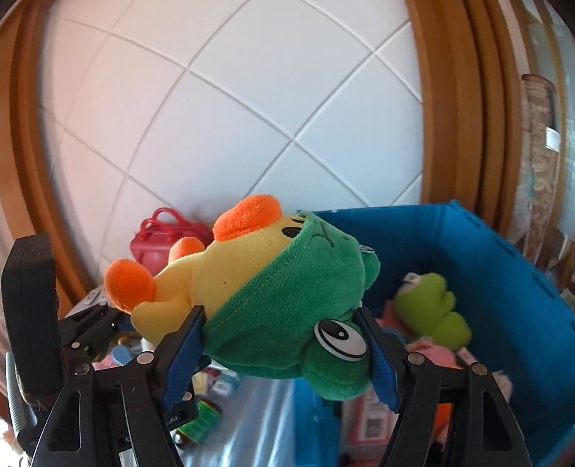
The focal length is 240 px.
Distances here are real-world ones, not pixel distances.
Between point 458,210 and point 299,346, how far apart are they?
556 mm

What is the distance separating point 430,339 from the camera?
14.81 inches

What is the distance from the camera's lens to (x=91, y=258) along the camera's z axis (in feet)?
2.78

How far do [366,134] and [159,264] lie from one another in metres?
0.77

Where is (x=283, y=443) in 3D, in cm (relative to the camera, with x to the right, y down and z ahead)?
(-0.4, 39.0, 31.8)

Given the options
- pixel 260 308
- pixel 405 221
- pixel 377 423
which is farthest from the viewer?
pixel 405 221

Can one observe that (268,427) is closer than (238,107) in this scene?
Yes

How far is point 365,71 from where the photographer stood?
616 mm

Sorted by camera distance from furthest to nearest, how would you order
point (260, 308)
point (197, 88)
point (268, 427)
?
point (197, 88)
point (268, 427)
point (260, 308)

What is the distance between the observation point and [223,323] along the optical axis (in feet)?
0.31

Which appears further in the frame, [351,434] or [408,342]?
[408,342]

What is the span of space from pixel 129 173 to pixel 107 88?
0.36 metres

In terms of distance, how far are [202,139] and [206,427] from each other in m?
0.78

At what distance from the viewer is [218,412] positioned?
0.37 meters

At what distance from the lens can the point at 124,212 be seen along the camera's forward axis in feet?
2.54

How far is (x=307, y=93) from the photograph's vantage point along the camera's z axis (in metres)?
0.65

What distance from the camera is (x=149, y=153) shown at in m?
0.69

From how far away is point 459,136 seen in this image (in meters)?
0.60

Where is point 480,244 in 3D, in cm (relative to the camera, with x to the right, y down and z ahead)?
(40.7, 1.7, 38.2)

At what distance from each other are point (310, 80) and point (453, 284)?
2.284ft

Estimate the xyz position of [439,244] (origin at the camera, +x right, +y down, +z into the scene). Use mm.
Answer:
(395, 24, 532)

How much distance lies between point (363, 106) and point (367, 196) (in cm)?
31.2

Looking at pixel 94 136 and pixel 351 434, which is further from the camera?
pixel 94 136
